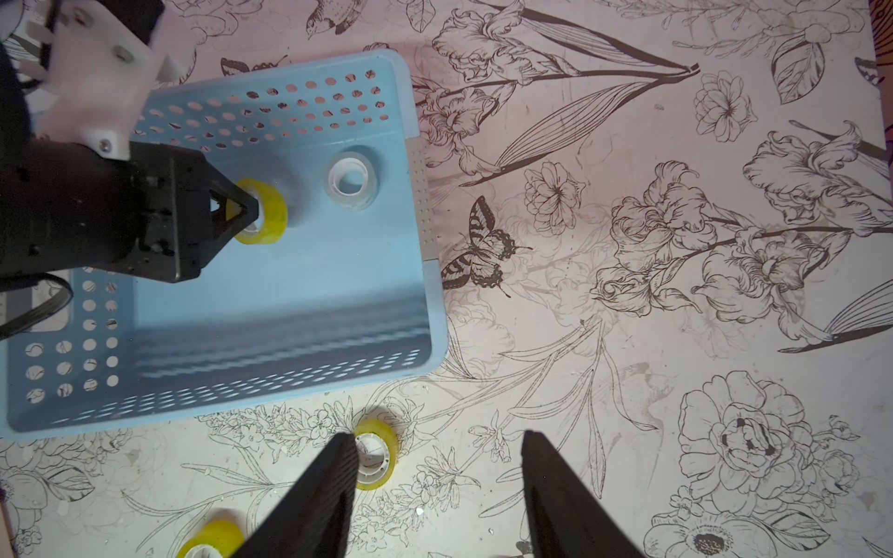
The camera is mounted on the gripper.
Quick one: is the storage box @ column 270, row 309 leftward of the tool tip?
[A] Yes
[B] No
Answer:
A
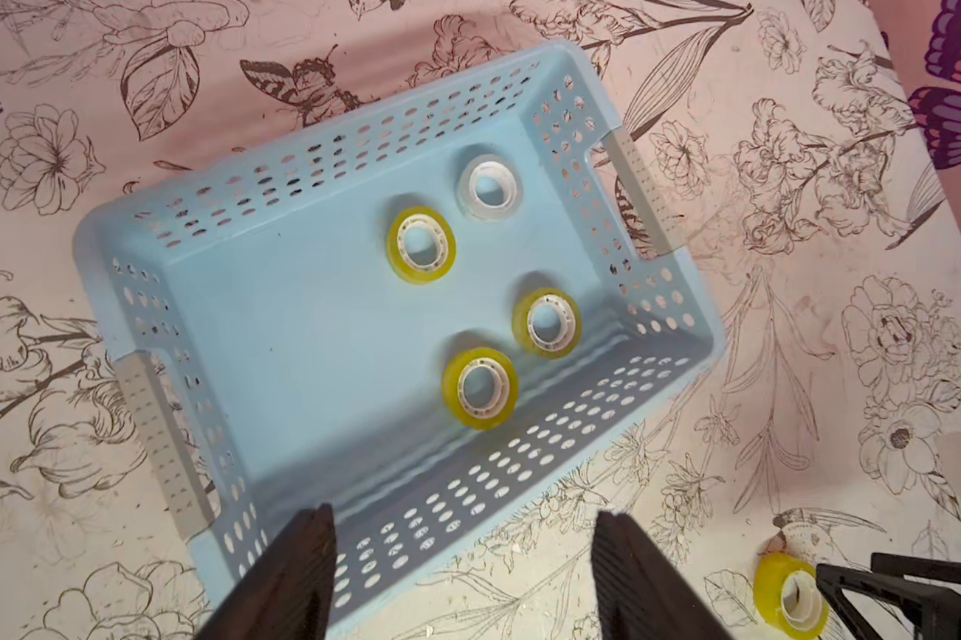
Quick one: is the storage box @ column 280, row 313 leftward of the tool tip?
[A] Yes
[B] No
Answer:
A
